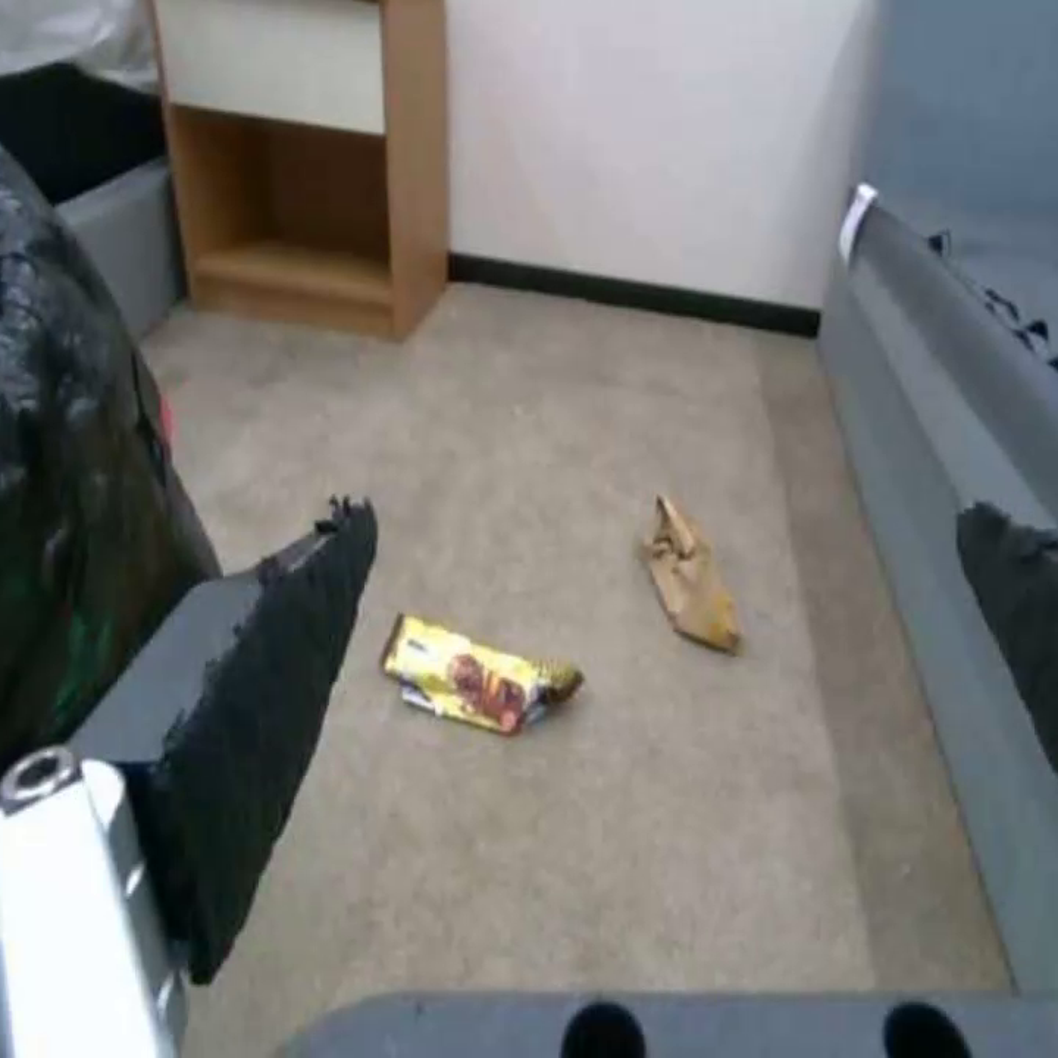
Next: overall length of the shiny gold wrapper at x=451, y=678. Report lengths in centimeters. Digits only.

17.9

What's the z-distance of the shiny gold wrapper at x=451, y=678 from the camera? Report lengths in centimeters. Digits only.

71.7

